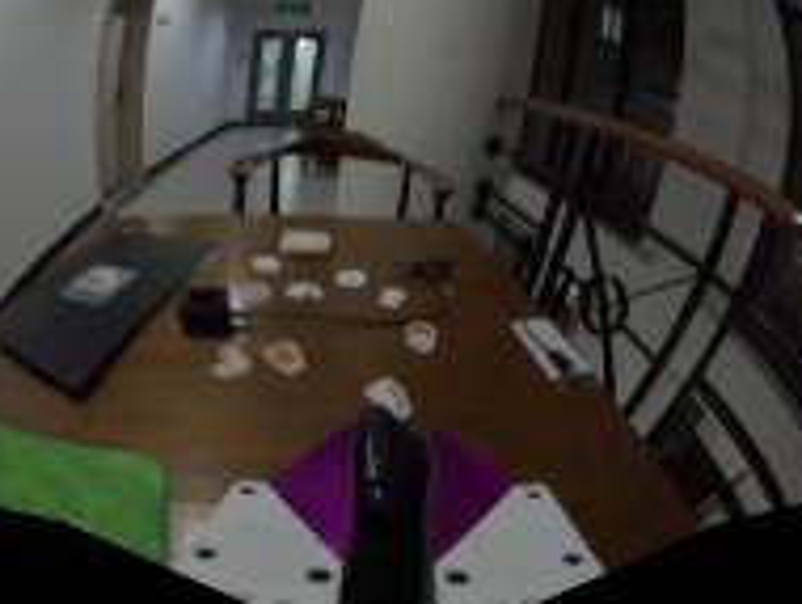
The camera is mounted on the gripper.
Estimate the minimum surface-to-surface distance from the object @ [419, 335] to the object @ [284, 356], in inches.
4 in.
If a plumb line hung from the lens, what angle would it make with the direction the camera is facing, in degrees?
58°.
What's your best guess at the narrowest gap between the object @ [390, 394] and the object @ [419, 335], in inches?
2 in.
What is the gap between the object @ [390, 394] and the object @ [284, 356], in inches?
2 in.
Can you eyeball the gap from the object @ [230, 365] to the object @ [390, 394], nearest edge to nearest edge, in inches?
4 in.
